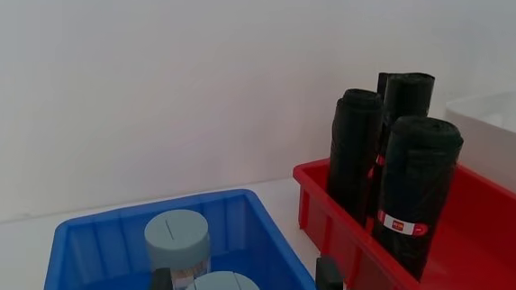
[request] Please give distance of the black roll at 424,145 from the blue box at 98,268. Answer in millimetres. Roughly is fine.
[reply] 275 mm
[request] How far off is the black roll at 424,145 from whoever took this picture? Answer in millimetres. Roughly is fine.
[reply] 219 mm
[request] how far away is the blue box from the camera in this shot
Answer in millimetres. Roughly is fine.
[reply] 312 mm
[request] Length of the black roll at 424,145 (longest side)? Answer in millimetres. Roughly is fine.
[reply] 101 mm
